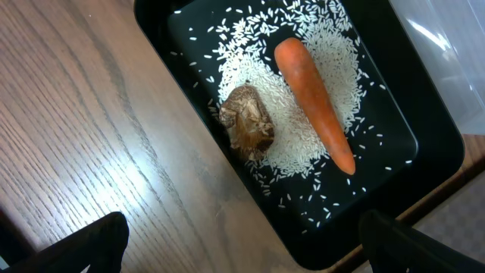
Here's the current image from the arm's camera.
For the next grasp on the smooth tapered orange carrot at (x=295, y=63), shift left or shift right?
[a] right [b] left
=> a
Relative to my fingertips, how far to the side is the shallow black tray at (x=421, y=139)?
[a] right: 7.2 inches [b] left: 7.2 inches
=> a
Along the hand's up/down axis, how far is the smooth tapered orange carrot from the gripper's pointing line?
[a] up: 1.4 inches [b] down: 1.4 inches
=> a
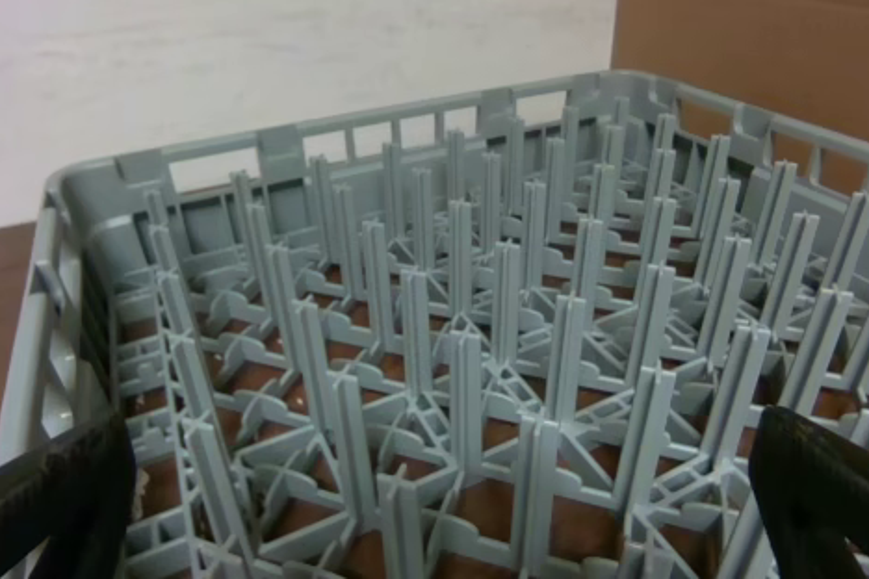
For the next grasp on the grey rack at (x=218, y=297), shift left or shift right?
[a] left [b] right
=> a
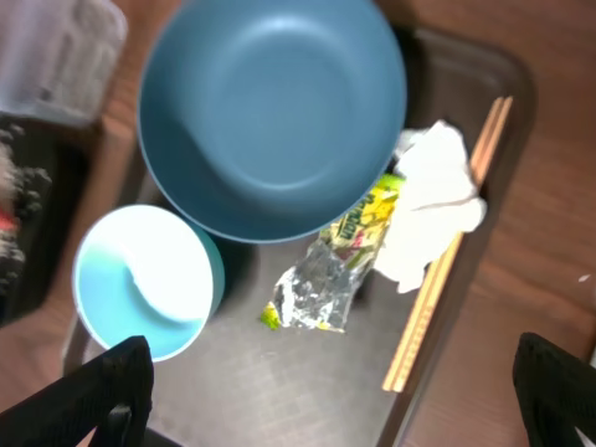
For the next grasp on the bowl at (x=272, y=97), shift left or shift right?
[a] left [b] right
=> a
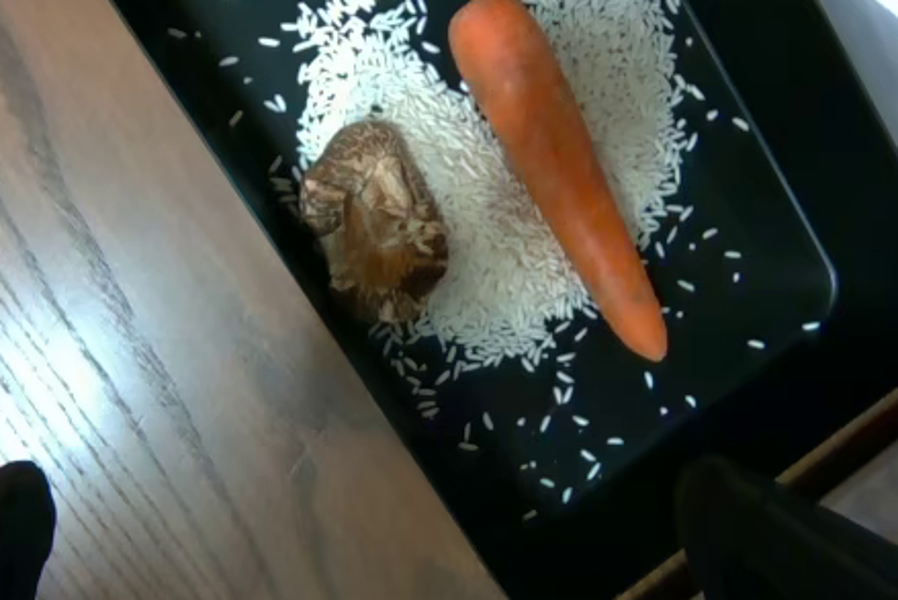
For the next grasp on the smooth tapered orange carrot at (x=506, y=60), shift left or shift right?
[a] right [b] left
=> a
